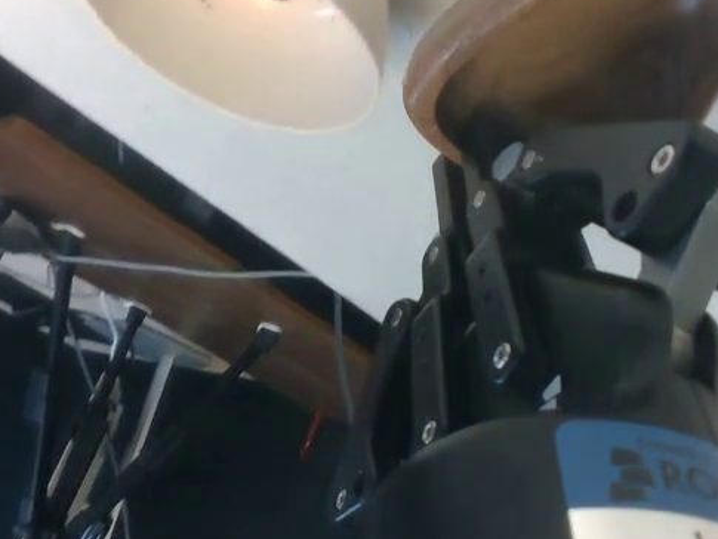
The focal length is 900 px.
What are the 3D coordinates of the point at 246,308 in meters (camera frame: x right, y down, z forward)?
(-0.132, 0.046, 1.057)

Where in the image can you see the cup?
(588,22)

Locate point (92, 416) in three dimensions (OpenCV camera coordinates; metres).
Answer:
(-0.329, 0.182, 1.117)

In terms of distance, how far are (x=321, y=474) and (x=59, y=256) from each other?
662 millimetres

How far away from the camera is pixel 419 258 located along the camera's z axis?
24.53 inches

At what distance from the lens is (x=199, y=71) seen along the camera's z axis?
38.4 centimetres

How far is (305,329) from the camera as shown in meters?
1.048

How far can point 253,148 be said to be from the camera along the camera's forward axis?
0.556 meters

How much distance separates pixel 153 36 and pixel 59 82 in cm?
22.1

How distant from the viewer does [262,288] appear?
960mm

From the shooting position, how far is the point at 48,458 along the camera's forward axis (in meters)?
1.009

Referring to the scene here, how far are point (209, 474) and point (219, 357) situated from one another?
1.019ft

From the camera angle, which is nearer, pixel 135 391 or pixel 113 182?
pixel 113 182

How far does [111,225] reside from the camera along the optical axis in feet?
3.097

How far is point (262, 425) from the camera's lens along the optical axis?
158.7cm

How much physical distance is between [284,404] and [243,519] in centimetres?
20.5

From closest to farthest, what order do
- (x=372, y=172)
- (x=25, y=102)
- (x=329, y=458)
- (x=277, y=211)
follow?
(x=372, y=172) → (x=277, y=211) → (x=25, y=102) → (x=329, y=458)

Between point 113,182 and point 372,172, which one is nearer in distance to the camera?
point 372,172
